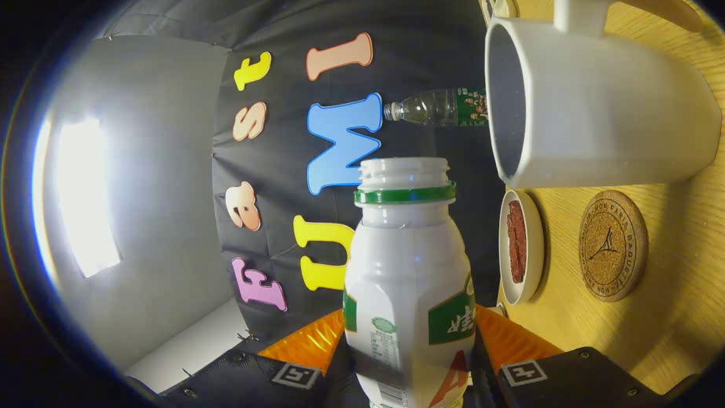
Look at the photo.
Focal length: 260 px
The distance from the camera to pixel x=376, y=252 is 0.09 meters.
The distance from the camera to the uncapped juice bottle located at x=408, y=287 is 0.08 meters.
The distance from the camera to pixel x=323, y=144 is 0.82 meters.
The distance from the camera to pixel x=446, y=230 is 0.09 meters.
The distance from the camera to pixel x=528, y=327 is 0.23 meters.
